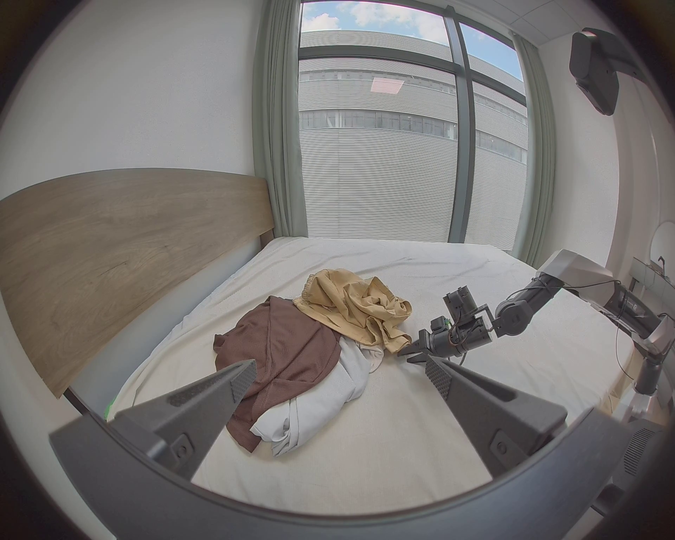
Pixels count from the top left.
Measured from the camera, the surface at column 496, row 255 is 112 centimeters away.
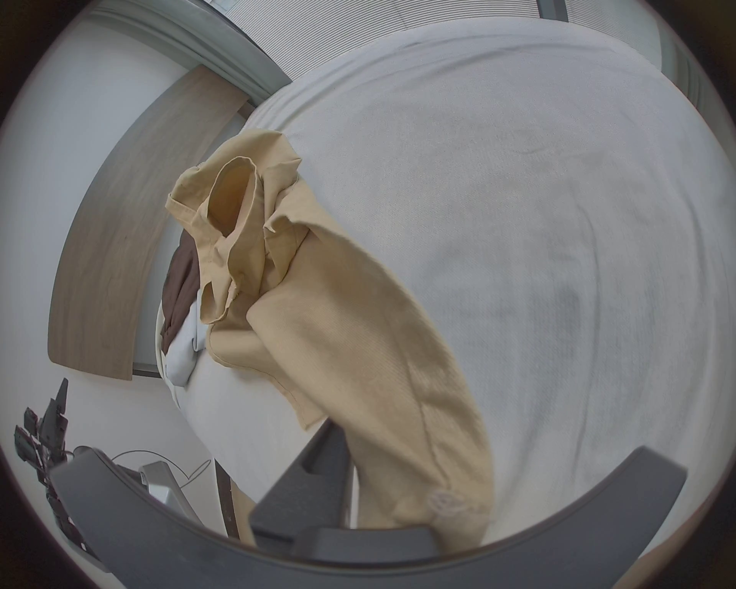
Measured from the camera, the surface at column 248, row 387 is 21 centimeters away.
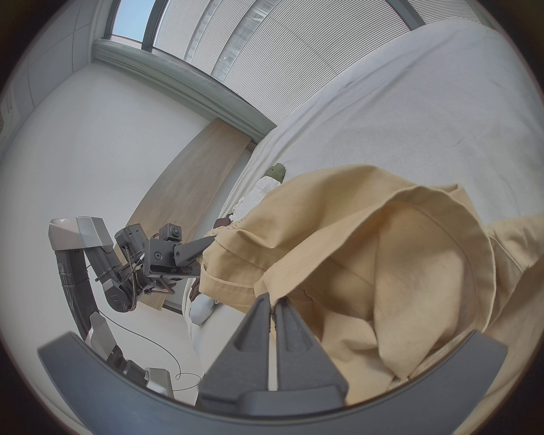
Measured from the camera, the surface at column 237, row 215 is 46 centimeters away.
